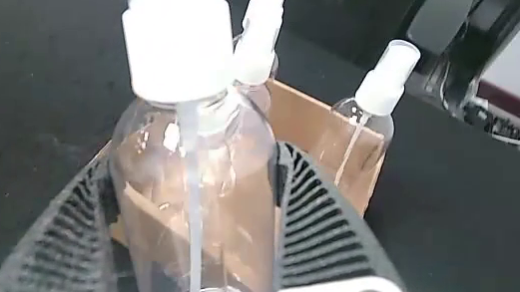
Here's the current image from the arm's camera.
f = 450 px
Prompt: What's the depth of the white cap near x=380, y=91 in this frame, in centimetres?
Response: 26.0 centimetres

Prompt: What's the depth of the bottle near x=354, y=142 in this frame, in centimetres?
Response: 28.5 centimetres

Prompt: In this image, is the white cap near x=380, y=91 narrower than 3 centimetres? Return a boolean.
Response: True

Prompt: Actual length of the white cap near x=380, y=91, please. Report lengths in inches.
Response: 1.8 inches

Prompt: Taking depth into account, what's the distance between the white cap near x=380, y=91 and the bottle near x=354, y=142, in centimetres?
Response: 4.1 centimetres

